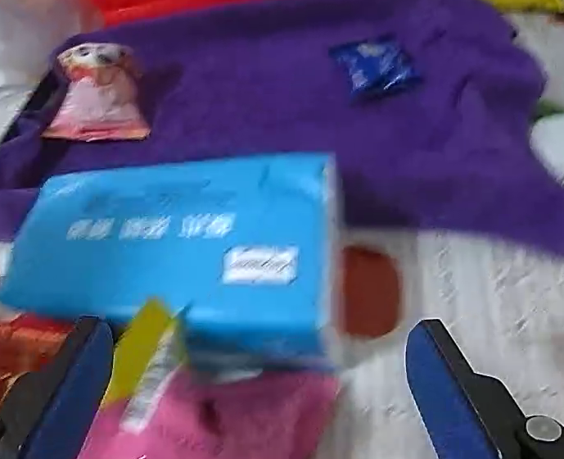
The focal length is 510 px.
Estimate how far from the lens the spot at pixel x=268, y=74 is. Roughly 362 millimeters from the viewpoint.
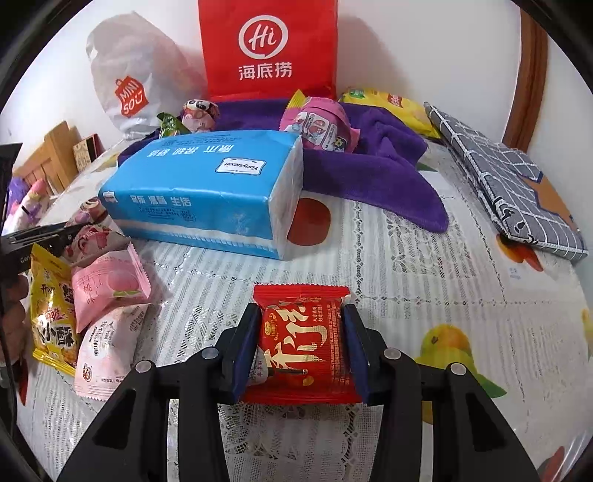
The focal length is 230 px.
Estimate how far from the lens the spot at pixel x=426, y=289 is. Roughly 134 millimeters from the viewpoint.
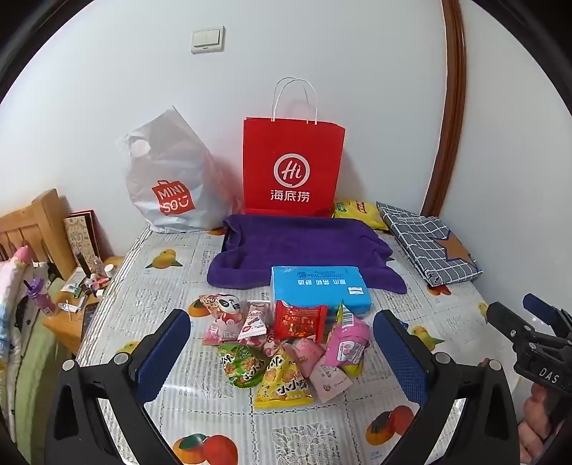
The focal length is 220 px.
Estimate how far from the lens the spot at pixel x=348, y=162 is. Roughly 611 millimeters from the viewpoint.
